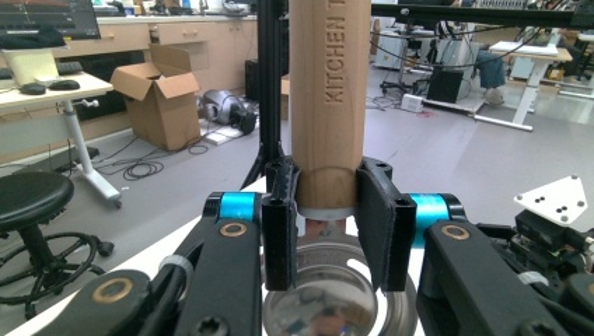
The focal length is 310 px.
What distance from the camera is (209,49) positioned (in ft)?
9.208

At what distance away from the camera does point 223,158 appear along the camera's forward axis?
82.50 inches

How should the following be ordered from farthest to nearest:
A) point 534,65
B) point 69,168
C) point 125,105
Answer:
point 534,65 → point 125,105 → point 69,168

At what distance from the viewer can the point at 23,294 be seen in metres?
1.060

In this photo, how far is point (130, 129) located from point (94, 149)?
1.445ft

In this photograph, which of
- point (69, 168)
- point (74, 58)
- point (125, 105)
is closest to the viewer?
point (69, 168)

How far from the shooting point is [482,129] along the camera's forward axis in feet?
9.392

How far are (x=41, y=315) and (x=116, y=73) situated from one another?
2.064 meters

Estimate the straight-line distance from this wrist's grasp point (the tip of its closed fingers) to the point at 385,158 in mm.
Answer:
2215

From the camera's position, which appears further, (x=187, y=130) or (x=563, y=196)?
(x=187, y=130)

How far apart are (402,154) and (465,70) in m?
1.760

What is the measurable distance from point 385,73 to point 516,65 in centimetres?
168.2

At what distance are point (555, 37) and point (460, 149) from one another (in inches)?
68.76

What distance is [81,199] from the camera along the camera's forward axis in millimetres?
1624

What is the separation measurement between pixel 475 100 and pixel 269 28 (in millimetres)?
3170

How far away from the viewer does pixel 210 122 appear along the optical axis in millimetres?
2517

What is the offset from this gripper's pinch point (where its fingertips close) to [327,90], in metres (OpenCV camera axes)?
(-0.001, -0.031, -0.023)

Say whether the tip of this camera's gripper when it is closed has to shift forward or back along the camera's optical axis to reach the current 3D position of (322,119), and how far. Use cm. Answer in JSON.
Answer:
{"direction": "back", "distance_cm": 2.1}

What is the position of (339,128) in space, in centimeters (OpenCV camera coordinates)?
(1.3, -1.2, 9.4)

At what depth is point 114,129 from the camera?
7.822 feet

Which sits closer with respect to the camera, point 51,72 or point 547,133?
point 51,72

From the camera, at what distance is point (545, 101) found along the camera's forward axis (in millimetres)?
3847

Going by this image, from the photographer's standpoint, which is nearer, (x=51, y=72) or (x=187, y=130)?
(x=51, y=72)

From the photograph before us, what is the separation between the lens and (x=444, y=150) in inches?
94.62

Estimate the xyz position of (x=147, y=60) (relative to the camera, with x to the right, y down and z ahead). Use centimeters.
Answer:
(-118.5, -85.1, 239.7)

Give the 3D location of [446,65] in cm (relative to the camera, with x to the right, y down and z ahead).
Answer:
(163.6, -113.3, 332.4)

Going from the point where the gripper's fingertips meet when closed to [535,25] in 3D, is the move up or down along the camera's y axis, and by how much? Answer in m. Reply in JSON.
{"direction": "up", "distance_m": 0.429}
